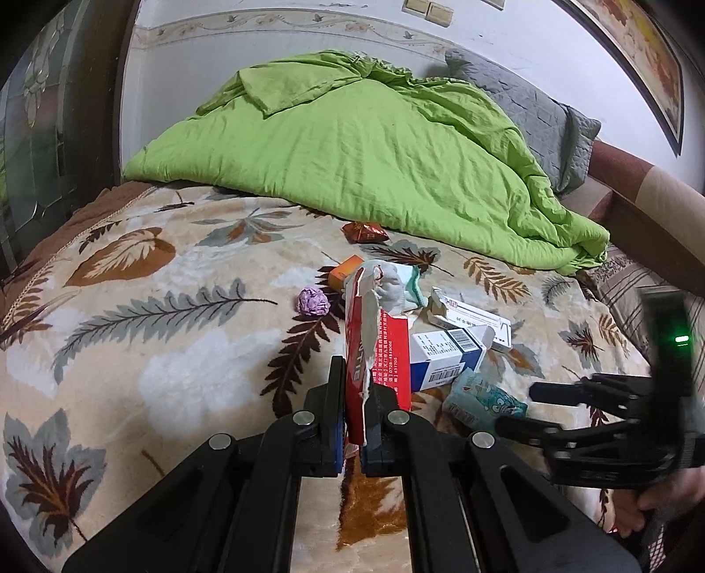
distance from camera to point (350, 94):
50.6cm
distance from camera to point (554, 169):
71.5cm
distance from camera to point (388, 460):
6.6cm
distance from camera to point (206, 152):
42.0cm
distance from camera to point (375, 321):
9.4cm
